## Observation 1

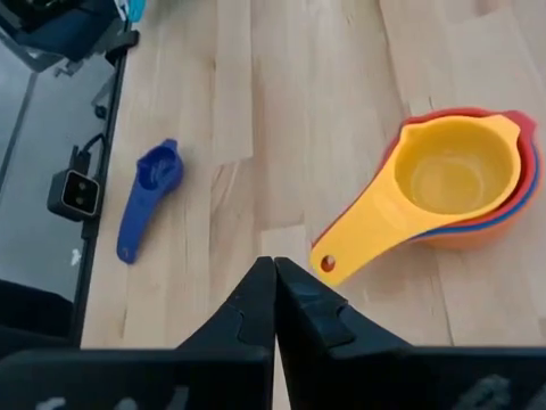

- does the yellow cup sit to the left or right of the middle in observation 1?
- right
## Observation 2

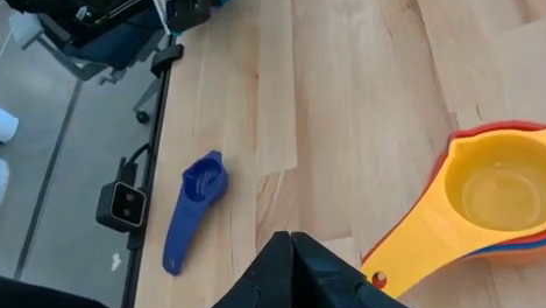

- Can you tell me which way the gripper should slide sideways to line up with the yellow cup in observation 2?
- right
